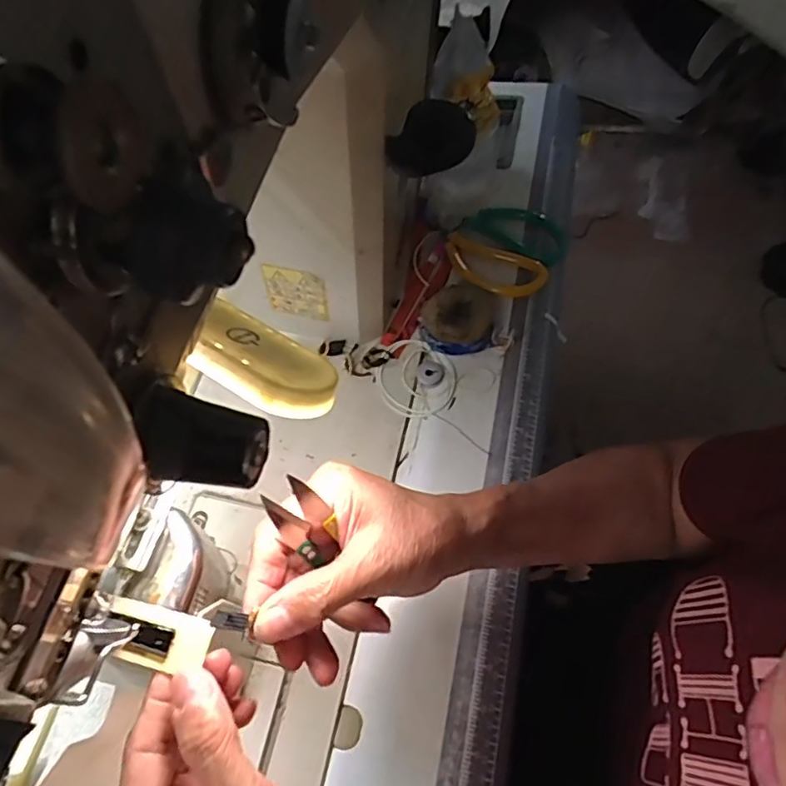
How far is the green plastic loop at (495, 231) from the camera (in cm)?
55.7
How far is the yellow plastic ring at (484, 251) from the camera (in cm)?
54.1
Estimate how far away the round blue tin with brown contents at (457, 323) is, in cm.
51.0
